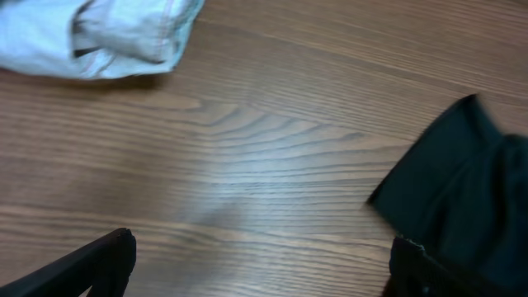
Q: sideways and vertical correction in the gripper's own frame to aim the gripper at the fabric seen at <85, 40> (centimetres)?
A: Go 11.8 centimetres to the left and 6.0 centimetres up.
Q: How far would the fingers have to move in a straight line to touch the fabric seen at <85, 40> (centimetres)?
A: 17.6 centimetres, roughly.
